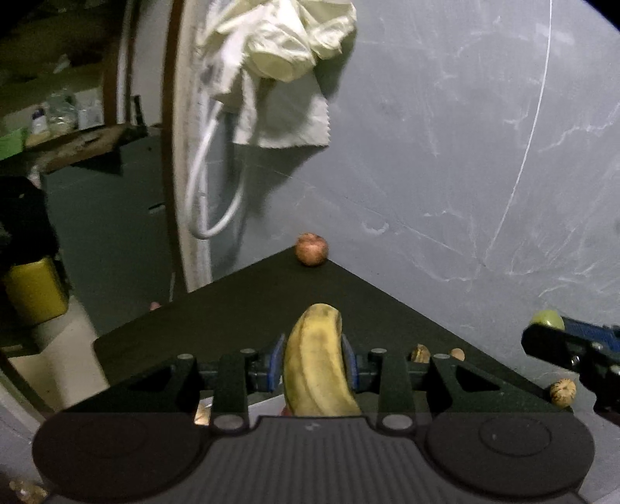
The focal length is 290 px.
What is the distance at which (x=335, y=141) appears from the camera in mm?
496

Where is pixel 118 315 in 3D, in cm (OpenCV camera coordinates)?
(-84.0, 20.6, 101.0)

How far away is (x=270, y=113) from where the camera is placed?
1.543ft

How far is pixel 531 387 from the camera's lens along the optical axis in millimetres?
376

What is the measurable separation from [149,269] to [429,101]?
3.758 ft

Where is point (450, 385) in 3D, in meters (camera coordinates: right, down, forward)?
(0.040, 0.035, 0.073)

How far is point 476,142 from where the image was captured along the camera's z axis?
341mm

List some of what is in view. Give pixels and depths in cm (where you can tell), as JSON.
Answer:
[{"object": "looped white cable", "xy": [192, 187]}, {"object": "banana", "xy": [316, 361], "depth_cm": 12.0}, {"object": "reddish-brown round fruit", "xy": [311, 249], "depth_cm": 55.3}, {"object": "crumpled pale cloth", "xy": [279, 43], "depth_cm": 31.8}, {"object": "dark matte worktop", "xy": [240, 306], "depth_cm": 46.1}, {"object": "scuffed grey wall", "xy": [446, 136], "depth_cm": 36.7}]

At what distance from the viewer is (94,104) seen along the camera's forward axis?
3.546 feet

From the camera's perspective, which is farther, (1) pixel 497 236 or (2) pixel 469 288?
(2) pixel 469 288

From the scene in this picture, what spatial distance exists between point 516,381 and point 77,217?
1.251 meters

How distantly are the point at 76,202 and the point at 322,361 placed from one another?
0.995m

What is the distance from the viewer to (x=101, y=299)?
36.00 inches

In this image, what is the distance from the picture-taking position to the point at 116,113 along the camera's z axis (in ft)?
3.939

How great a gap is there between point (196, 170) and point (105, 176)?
1.799 ft

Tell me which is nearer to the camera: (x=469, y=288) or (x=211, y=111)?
(x=469, y=288)

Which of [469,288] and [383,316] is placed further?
[383,316]

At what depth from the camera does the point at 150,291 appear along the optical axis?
111.0 cm
